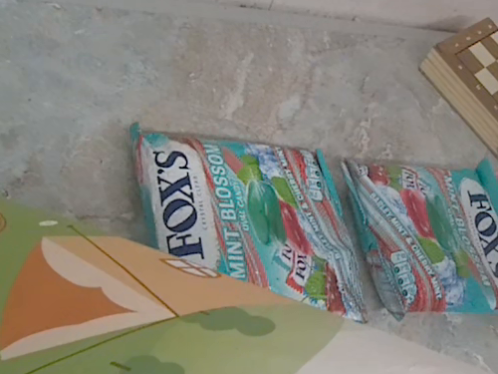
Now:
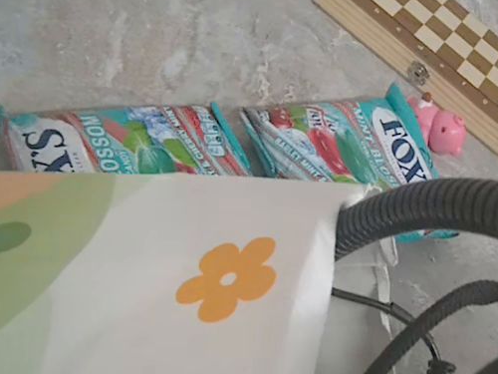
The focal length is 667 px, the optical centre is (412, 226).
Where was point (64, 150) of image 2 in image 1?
[186, 172]
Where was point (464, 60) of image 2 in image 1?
out of view
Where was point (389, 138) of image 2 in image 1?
[474, 209]
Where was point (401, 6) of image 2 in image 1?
out of view
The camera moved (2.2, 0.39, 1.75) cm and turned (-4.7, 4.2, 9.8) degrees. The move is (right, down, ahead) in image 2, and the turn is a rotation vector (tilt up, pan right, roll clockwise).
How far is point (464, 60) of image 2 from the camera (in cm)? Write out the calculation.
In image 1: out of view, so can't triangulate
Depth ≈ 65.6 cm
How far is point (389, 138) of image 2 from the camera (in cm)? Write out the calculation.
In image 1: (474, 209)
Lens distortion: small, but non-square pixels can throw off triangulation
Depth ≈ 57.3 cm
